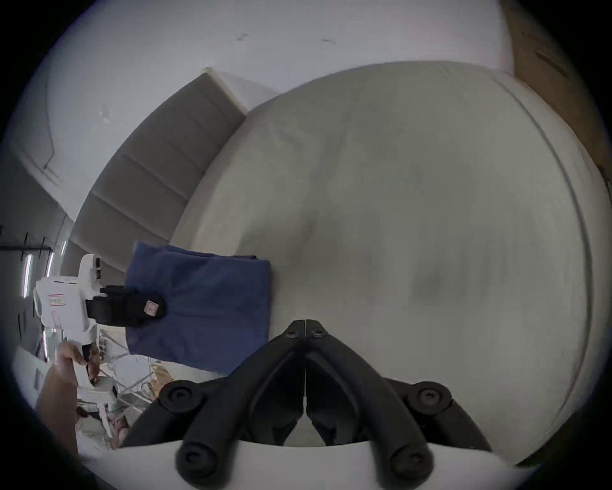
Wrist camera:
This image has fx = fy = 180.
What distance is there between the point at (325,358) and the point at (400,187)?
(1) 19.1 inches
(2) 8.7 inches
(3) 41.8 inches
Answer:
2
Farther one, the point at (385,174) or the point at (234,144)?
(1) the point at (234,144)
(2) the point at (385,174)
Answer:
1
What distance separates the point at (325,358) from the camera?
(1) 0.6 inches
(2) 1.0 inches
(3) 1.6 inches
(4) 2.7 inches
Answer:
4
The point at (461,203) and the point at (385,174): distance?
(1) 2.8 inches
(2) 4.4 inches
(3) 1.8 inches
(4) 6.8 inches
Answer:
2
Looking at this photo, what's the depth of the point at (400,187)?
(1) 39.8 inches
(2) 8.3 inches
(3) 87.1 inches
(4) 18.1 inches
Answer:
2
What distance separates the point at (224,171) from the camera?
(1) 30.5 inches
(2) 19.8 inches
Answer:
2
